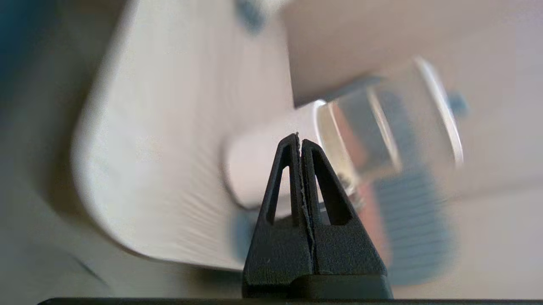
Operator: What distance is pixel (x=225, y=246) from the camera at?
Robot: Depth: 0.564 meters.
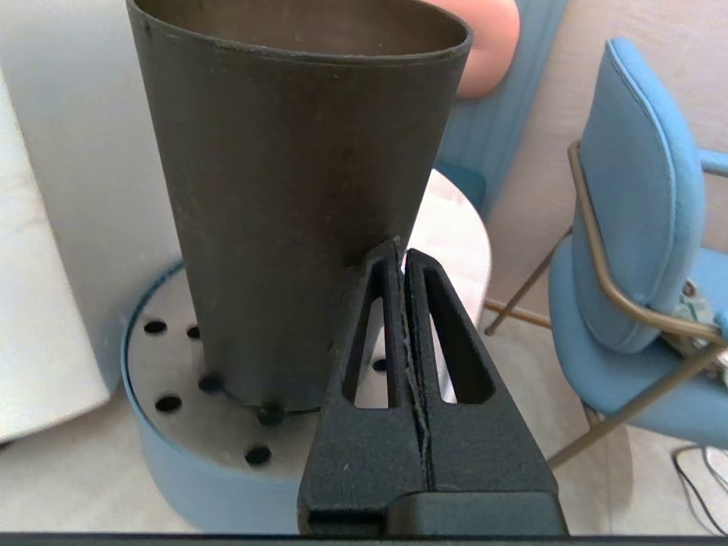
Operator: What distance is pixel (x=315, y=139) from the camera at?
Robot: Depth: 0.107 meters.
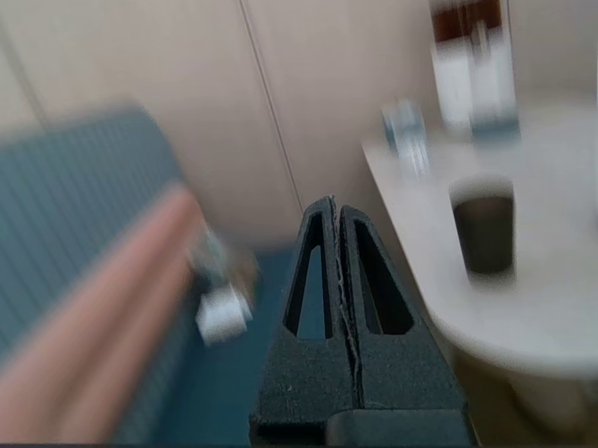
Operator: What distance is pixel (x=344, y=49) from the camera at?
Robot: Depth: 1.371 meters.
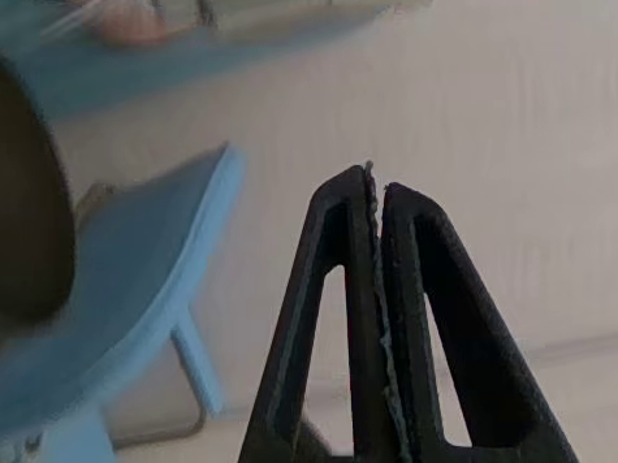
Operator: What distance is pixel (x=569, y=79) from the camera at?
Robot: Depth: 1.161 meters.
